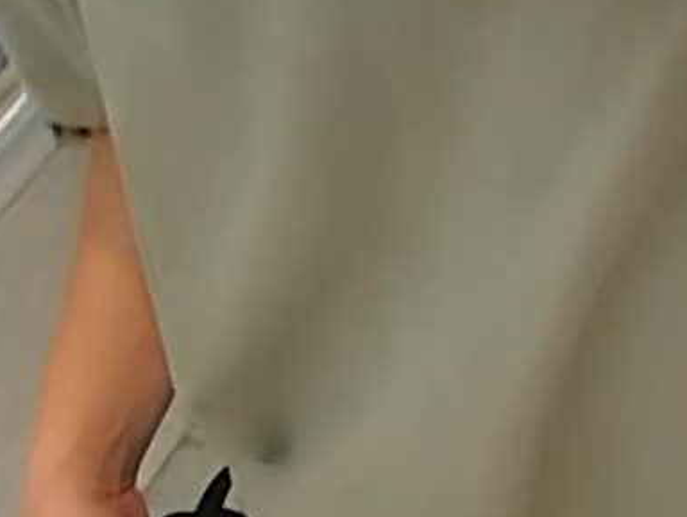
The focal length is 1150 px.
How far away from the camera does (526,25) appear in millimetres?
207

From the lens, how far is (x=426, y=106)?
0.25 metres

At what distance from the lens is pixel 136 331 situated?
48.0 cm

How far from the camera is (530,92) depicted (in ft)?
0.70

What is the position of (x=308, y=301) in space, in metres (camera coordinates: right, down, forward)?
(-0.009, 0.013, 0.332)

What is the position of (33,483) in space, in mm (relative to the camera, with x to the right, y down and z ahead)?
(-120, 88, 455)

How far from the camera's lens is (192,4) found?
281 mm

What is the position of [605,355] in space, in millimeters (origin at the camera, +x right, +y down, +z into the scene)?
(51, 19, 219)

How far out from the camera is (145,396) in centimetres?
48.2

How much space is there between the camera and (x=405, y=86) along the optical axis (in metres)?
0.25

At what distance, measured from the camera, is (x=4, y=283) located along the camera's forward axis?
4.958 ft

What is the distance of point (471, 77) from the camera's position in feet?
0.76
